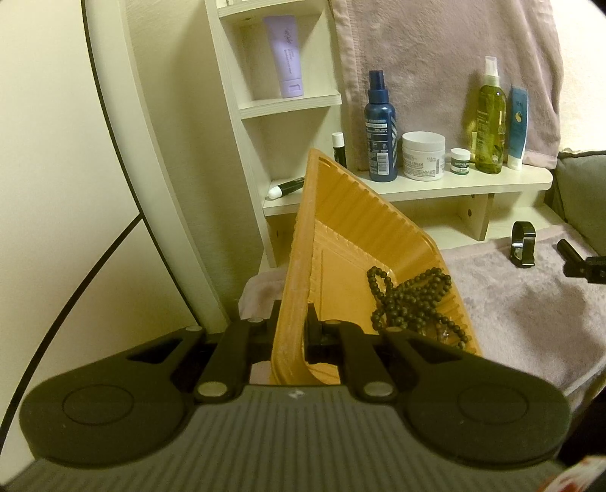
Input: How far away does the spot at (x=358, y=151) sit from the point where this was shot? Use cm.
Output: Approximately 40cm.
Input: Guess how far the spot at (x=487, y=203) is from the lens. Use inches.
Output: Approximately 14in.
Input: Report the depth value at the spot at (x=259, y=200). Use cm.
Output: Approximately 37cm.
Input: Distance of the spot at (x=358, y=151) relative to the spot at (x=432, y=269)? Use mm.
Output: Approximately 202mm.
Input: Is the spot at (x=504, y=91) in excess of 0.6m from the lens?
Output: No.
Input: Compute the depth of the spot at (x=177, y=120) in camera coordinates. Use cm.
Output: Approximately 41cm.
